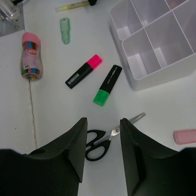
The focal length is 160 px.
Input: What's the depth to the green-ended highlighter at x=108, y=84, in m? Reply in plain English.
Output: Seen from the camera, the green-ended highlighter at x=108, y=84 lies at a depth of 0.37 m.
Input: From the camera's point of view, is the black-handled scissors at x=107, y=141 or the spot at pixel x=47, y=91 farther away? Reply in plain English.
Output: Between the black-handled scissors at x=107, y=141 and the spot at pixel x=47, y=91, the one that lies farther from the camera is the spot at pixel x=47, y=91.
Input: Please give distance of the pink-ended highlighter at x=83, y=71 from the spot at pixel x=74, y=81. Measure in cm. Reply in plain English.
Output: A string stretched from the pink-ended highlighter at x=83, y=71 to the spot at pixel x=74, y=81 would measure 3 cm.
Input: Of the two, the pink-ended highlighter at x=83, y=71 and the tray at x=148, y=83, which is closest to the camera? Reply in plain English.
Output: From the camera's viewpoint, the closer of the pink-ended highlighter at x=83, y=71 and the tray at x=148, y=83 is the tray.
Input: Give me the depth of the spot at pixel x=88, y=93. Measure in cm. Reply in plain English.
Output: In this image, the depth of the spot at pixel x=88, y=93 is roughly 39 cm.
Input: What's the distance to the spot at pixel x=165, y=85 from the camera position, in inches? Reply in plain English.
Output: From the viewpoint of this photo, the spot at pixel x=165, y=85 is 14 in away.
